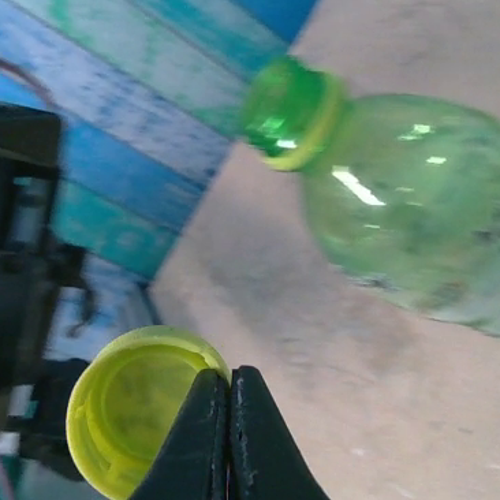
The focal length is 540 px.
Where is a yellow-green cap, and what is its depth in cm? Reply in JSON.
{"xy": [129, 396], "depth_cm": 9.6}
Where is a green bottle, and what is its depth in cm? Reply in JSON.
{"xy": [429, 202], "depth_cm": 14.9}
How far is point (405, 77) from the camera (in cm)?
47.5
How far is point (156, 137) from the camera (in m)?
0.749
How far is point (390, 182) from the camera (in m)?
0.150
